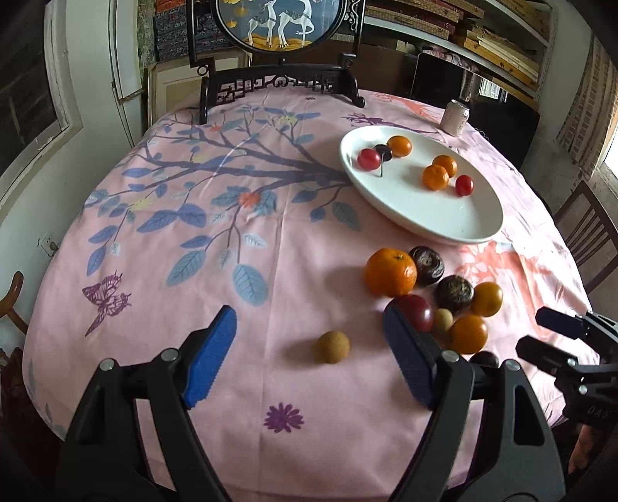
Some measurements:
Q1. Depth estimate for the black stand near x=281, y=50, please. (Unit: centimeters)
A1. It's about 39.4 cm away.

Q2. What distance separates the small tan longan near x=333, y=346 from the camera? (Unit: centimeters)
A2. Looks like 15.2 cm.

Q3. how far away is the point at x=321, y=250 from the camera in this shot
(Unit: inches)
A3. 8.8 in.

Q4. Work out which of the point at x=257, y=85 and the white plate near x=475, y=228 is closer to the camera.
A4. The closer one is the white plate near x=475, y=228.

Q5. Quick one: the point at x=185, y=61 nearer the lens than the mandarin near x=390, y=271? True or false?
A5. false

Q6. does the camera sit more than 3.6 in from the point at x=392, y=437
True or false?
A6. true

